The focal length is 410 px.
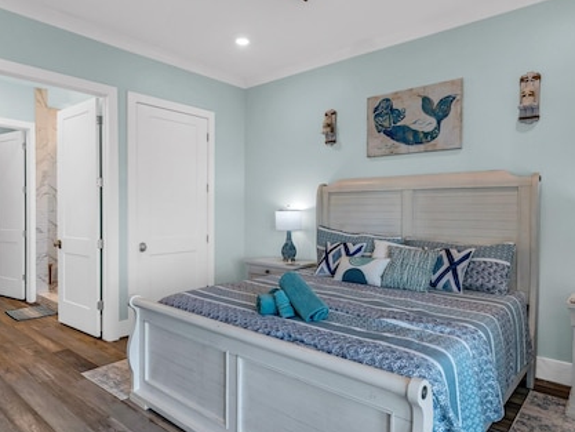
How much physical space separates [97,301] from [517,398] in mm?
3429

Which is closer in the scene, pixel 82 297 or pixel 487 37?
pixel 487 37

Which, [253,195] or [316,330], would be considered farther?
[253,195]

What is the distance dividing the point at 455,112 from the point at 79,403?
340cm

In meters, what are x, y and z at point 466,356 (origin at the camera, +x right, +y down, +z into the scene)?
(0.76, 0.60, 1.72)

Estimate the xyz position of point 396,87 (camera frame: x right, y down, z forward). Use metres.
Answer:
(0.97, -1.14, 3.61)

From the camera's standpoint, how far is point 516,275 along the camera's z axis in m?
2.97

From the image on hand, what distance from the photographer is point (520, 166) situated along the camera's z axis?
9.86 ft

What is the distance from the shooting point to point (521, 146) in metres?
3.00

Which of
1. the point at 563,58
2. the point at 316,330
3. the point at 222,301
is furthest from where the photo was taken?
the point at 563,58

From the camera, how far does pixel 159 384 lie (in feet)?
7.80

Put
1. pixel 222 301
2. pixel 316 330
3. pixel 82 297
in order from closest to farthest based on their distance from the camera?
pixel 316 330
pixel 222 301
pixel 82 297

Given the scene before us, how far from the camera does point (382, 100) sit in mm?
3680

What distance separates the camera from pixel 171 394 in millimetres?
2279

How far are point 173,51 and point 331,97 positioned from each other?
1632mm

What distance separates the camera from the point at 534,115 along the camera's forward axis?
2912 mm

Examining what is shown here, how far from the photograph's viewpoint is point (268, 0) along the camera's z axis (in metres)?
3.04

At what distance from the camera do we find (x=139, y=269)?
12.7ft

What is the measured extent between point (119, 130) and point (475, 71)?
307cm

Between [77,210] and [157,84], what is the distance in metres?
1.45

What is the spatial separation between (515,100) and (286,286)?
7.53 ft

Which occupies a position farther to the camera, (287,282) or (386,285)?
(386,285)

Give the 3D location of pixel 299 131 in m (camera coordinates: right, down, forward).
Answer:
(0.13, -0.90, 4.35)
